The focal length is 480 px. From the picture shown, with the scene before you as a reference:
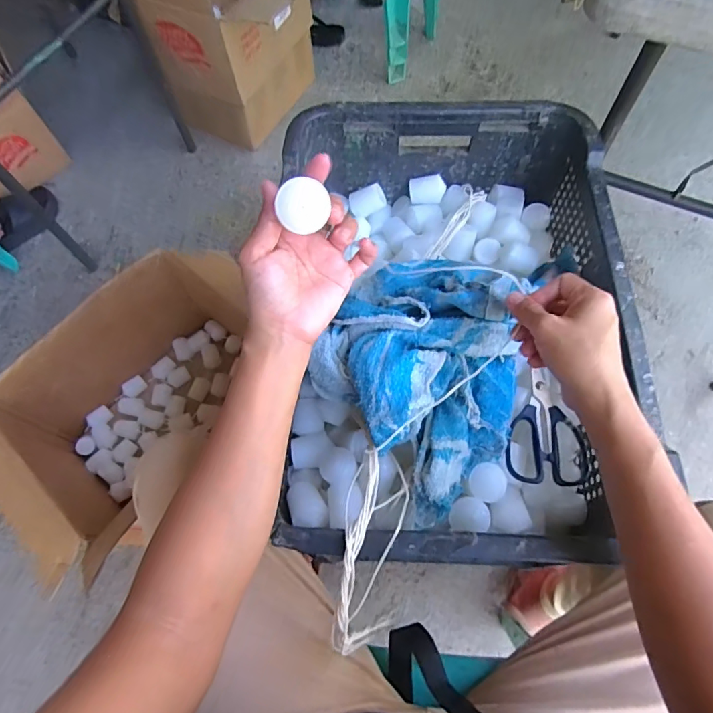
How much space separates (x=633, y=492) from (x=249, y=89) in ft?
4.066

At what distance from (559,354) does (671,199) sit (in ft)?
1.750

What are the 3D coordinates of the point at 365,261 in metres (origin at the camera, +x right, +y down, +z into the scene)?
(0.008, -0.082, 0.411)

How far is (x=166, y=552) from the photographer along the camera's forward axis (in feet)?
1.081

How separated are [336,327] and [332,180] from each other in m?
0.279

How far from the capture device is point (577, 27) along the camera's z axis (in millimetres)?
1575

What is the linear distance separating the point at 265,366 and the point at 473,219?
16.16 inches

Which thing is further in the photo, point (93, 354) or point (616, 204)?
point (616, 204)

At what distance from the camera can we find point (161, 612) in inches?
12.11

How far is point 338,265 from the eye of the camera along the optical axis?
0.406 m

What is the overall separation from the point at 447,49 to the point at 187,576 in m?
1.727

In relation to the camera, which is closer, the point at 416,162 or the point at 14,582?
the point at 416,162

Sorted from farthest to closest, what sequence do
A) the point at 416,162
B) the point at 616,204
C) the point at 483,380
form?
the point at 616,204 > the point at 416,162 > the point at 483,380

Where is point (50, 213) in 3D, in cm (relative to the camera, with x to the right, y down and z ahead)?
(-80.0, -37.3, 124.7)

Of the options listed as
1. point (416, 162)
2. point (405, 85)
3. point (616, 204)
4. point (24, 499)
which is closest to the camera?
point (416, 162)

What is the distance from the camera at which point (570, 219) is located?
0.592 m

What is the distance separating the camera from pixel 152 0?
1008 mm

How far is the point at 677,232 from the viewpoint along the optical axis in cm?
124.3

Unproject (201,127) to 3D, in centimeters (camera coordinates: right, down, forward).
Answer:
(-43.0, -63.6, 132.6)

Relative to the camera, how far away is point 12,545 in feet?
3.280

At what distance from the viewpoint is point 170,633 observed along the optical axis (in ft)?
0.993

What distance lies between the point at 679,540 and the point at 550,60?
168.3 centimetres

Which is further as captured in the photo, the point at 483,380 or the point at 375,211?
the point at 375,211
